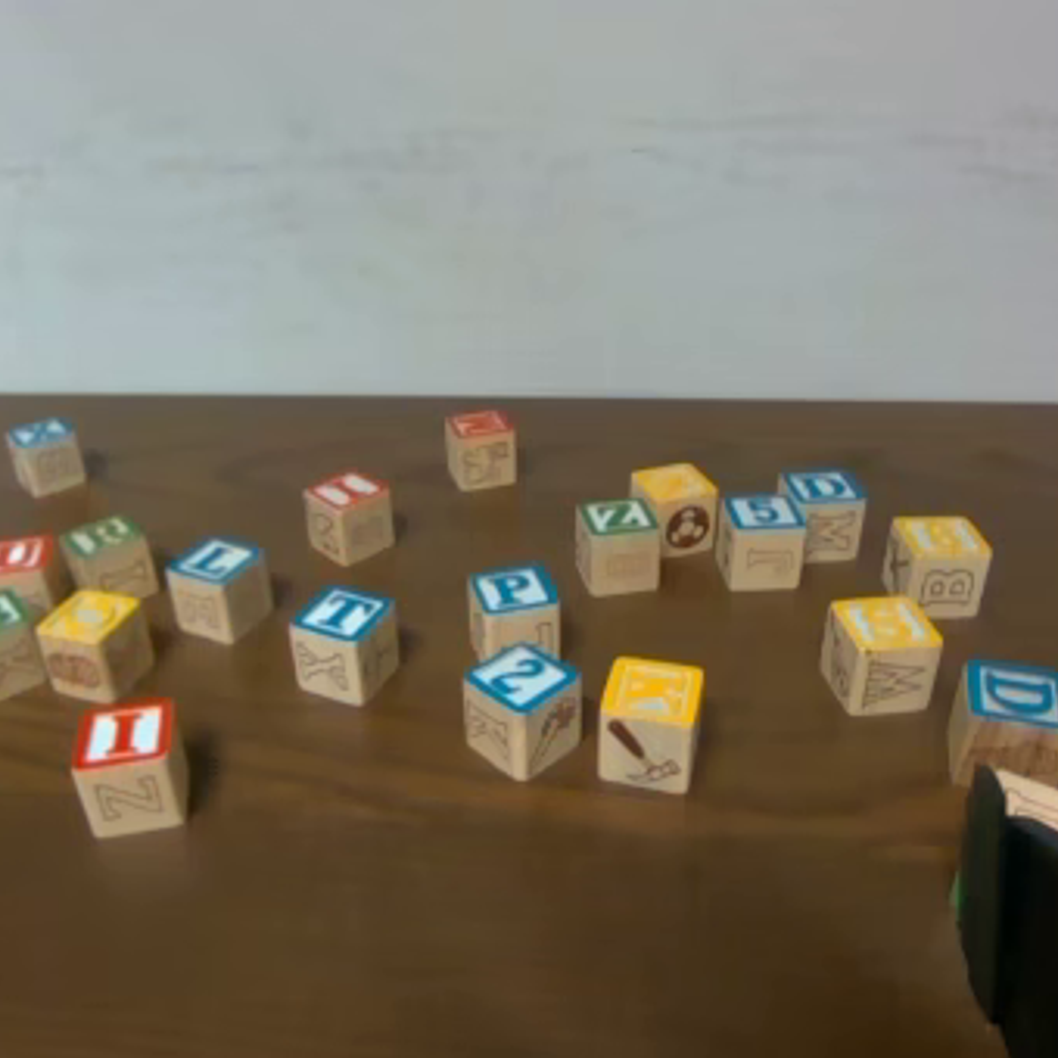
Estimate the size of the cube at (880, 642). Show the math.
Real size ≈ 4.1 cm
Edges: (880, 599), (880, 714)
Size in the image = 714 − 599 = 115 px
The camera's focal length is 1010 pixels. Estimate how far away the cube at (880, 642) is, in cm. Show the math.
Depth = focal length × real size ÷ size in the image = 1010 × 4.1 ÷ 115 = 36.0 cm
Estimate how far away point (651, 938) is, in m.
0.286
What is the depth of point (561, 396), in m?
0.618
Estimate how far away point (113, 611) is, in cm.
38.7
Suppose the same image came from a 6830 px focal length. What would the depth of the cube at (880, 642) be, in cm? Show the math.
Depth = focal length × real size ÷ size in the image = 6830 × 4.1 ÷ 115 = 243.5 cm
